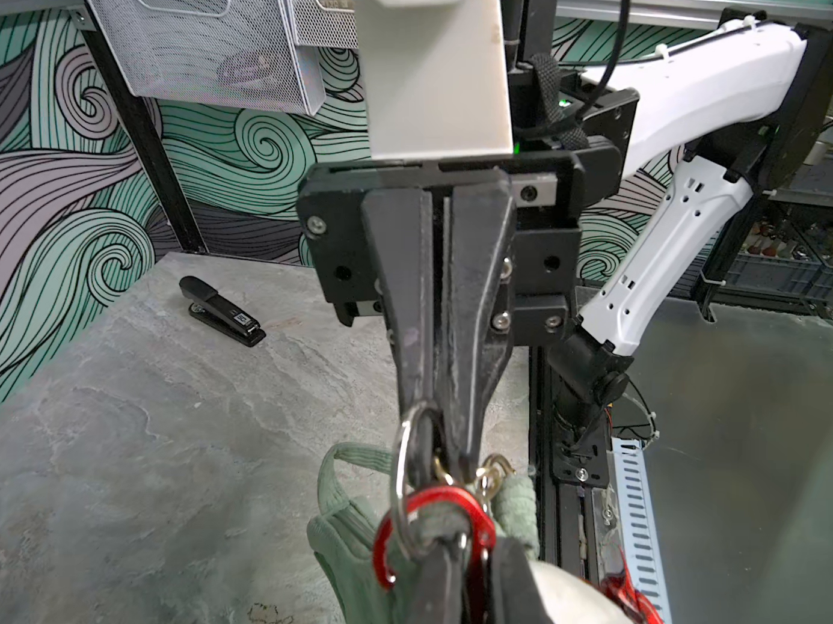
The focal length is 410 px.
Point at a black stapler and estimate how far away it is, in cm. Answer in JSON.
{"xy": [224, 312], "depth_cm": 62.1}
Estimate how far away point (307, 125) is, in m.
0.68
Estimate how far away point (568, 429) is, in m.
0.54
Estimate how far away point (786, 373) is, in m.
0.66
